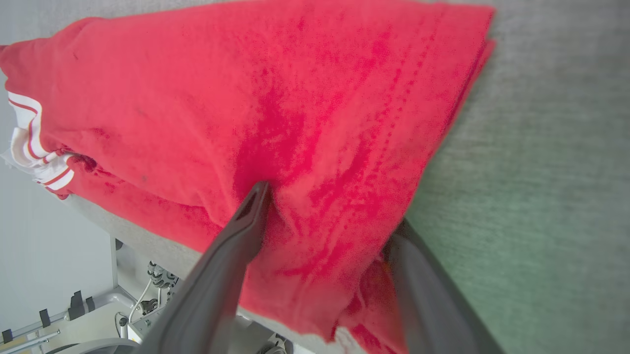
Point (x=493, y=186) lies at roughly 6.9 cm from the camera.
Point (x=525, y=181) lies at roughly 6.4 cm from the camera.
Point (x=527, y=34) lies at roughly 5.6 cm from the camera.
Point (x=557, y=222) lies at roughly 6.1 cm from the camera.
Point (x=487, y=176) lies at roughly 7.0 cm from the camera.
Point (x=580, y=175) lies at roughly 5.6 cm from the camera.
